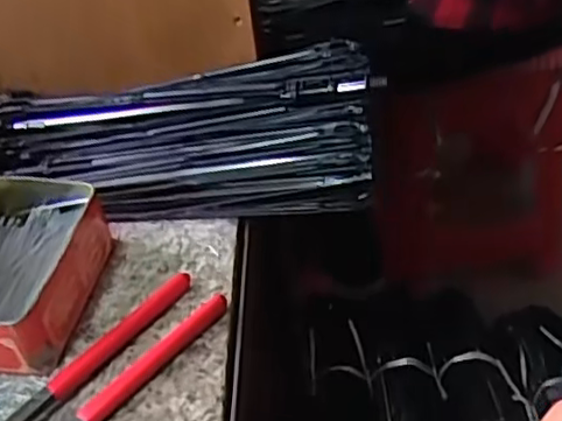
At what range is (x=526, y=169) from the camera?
1390mm

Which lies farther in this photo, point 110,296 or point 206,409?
point 110,296

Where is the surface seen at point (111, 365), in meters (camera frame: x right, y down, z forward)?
(-0.097, 0.089, 0.421)

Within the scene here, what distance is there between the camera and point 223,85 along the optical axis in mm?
570

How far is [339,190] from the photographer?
0.49m

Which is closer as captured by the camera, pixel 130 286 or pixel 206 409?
pixel 206 409

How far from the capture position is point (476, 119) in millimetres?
1229

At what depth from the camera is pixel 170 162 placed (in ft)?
1.76

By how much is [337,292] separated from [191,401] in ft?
2.66

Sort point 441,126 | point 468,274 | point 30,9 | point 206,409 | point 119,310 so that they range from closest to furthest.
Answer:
point 206,409, point 119,310, point 30,9, point 441,126, point 468,274

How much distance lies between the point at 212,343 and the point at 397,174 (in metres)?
0.90

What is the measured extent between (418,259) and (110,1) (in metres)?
1.02

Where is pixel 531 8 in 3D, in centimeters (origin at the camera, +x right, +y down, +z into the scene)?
(34.5, -27.8, 100.5)

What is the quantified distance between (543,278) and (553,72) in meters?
0.56

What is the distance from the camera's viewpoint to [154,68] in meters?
0.63

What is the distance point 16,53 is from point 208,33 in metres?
0.18

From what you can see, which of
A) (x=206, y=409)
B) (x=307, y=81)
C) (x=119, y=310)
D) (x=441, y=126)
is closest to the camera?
(x=206, y=409)

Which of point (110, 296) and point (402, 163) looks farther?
point (402, 163)

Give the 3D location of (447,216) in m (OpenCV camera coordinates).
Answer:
(0.327, 0.012, 1.430)

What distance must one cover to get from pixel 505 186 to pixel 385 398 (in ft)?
1.88

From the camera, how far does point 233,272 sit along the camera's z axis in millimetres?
468

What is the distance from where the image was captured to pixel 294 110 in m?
0.53

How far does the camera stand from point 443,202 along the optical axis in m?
1.39
